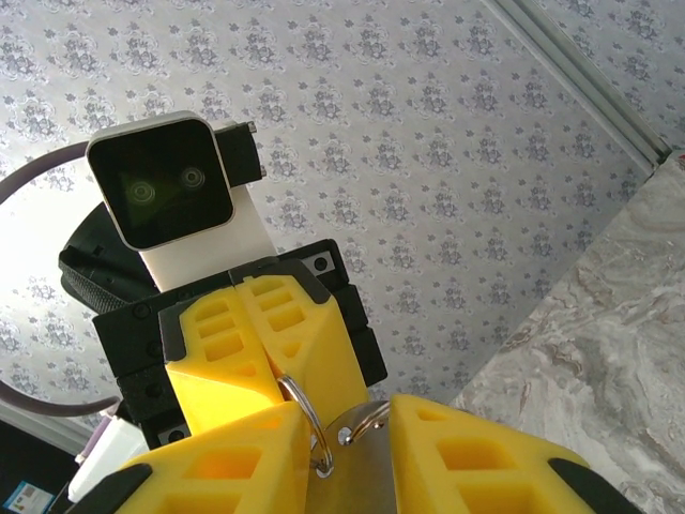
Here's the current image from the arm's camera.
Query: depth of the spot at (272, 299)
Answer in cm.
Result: 13.2 centimeters
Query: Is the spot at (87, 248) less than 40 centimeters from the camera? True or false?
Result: True
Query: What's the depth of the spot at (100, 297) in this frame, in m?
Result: 0.229 meters
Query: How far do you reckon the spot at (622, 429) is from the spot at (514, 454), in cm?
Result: 53.5 centimeters
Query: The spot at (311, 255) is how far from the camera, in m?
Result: 0.189 meters
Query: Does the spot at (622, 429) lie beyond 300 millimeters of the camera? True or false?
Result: True
